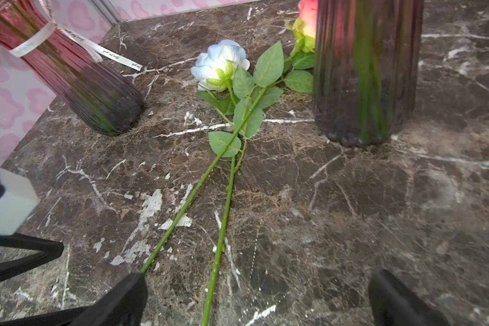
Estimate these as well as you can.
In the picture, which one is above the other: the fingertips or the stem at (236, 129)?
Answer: the stem at (236, 129)
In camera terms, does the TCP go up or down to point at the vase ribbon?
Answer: up
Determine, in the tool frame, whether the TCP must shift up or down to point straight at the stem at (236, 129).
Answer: down
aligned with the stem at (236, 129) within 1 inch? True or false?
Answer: false
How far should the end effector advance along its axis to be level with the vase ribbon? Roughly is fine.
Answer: around 13 inches
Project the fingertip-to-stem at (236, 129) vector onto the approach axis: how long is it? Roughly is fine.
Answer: around 9 inches
